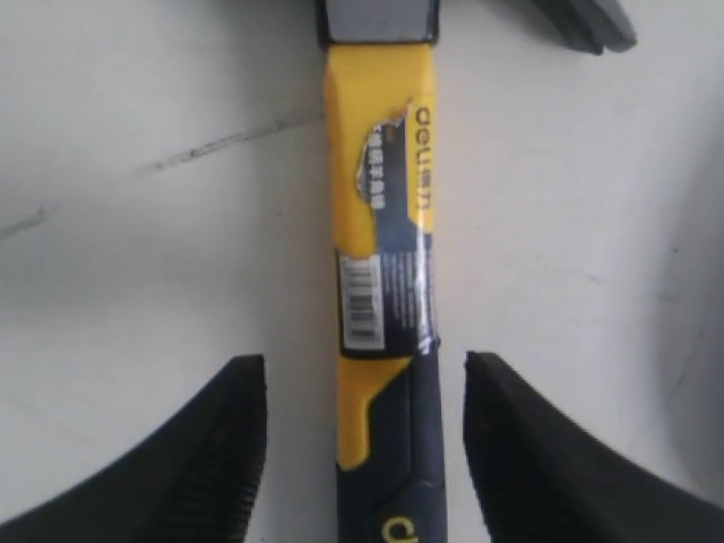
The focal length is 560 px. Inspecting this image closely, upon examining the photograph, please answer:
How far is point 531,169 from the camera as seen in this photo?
0.144 metres

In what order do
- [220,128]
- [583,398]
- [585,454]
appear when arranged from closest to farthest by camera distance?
[585,454] < [220,128] < [583,398]

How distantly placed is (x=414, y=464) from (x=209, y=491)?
0.066 meters

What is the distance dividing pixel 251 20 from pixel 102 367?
97mm

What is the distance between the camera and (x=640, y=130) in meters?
0.143

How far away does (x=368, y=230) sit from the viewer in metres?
0.124

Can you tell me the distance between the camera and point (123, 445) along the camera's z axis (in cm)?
15.4

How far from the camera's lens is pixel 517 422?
0.286 ft

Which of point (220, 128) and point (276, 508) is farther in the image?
point (276, 508)

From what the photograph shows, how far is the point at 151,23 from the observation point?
131mm

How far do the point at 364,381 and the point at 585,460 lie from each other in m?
0.062

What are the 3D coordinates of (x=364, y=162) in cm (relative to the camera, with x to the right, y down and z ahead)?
(0.1, -1.8, 12.1)

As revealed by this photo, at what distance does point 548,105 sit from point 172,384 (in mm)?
122

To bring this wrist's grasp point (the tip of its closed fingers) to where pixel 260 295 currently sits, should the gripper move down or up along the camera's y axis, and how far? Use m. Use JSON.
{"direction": "up", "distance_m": 0.019}

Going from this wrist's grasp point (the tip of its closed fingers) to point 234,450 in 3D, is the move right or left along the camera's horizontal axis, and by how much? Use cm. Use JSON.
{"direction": "left", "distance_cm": 2.3}

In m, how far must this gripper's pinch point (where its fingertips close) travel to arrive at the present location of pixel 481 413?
0.026

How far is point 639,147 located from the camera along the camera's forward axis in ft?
0.472

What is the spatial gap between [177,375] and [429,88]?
0.098 meters

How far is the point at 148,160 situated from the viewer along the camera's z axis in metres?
0.138

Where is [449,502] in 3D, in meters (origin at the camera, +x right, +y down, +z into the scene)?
(0.026, 0.075, 0.163)

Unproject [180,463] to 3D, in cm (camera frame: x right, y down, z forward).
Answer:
(-2.4, 2.9, 7.6)

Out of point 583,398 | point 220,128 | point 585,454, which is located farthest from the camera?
point 583,398

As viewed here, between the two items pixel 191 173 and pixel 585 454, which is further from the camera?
pixel 191 173

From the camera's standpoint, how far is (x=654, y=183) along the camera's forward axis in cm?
14.6

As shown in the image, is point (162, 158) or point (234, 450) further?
point (162, 158)

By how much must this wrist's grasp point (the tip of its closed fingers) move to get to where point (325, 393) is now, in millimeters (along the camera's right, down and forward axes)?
(-11, 9, 34)

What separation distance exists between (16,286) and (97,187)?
0.034m
